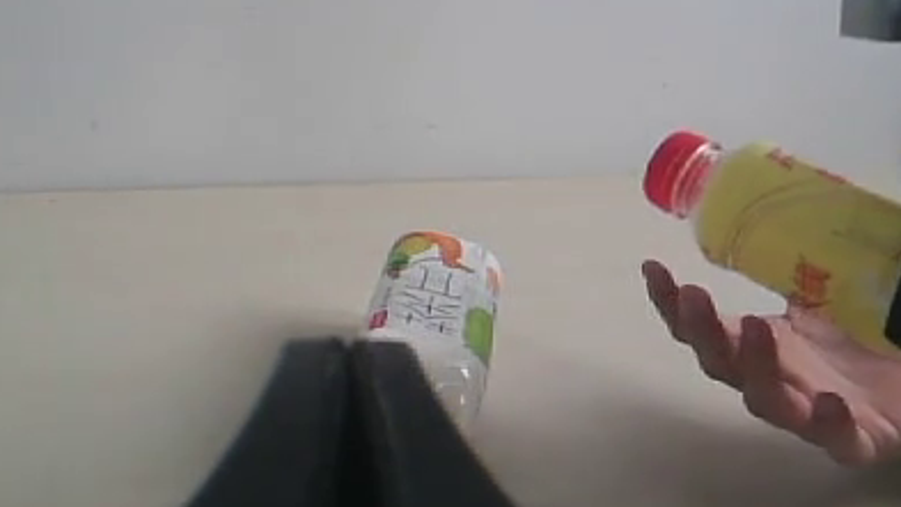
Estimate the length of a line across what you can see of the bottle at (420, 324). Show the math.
True size ≈ 5.7 cm
Endpoints: (367, 313), (491, 339)
Size in pixels = √((491 − 367)² + (339 − 313)²) = 127 px
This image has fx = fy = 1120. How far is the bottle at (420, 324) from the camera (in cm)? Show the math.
Distance = focal length × true size ÷ size in pixels = 1120 × 5.7 ÷ 127 = 50.3 cm
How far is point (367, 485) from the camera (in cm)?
9.1
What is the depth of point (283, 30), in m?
0.72
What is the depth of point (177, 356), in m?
0.55
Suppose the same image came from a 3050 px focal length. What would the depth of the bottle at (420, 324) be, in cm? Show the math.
Distance = focal length × true size ÷ size in pixels = 3050 × 5.7 ÷ 127 = 136.9 cm
